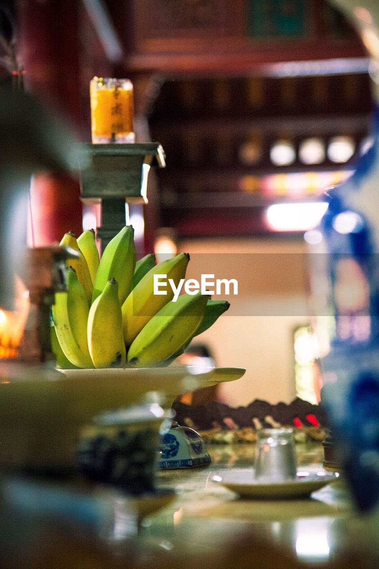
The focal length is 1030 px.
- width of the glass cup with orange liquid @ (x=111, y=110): 0.06 m
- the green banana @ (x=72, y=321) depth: 1.28 m
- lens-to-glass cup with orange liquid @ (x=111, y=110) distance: 1.49 m
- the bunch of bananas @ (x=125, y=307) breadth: 0.21 m
